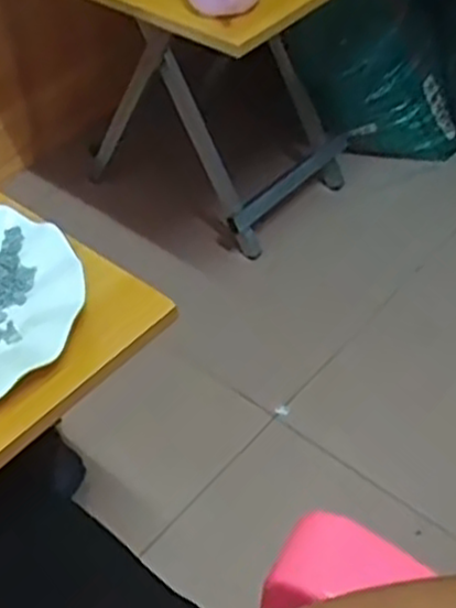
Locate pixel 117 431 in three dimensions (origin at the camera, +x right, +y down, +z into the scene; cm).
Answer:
(-13.6, 15.5, 100.2)

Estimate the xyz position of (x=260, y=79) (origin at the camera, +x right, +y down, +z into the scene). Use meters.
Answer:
(0.049, -0.341, 1.240)

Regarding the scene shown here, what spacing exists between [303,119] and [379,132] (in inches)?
5.38

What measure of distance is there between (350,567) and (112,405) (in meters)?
0.626

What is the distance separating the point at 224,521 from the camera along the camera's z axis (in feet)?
3.183

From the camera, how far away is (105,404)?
100.9cm

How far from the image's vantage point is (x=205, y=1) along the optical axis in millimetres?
790

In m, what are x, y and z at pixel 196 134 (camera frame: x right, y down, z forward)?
(-0.045, -0.242, 1.161)

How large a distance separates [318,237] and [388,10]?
0.375 meters

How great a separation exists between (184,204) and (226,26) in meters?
0.478

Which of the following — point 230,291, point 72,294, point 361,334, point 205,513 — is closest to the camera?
point 72,294

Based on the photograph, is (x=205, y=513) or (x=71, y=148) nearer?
(x=205, y=513)

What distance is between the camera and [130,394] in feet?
3.326

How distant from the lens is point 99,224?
1.288 m

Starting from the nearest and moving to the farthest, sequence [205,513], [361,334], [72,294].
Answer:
[72,294], [205,513], [361,334]

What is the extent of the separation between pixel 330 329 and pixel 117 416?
1.036ft

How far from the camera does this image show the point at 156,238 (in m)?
1.324

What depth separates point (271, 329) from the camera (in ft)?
3.887

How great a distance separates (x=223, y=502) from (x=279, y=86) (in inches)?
24.97

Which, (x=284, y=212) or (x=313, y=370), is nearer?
(x=313, y=370)

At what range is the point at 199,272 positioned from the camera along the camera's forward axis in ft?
4.166

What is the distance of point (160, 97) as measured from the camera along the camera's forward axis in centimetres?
115.1

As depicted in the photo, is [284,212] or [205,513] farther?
[284,212]
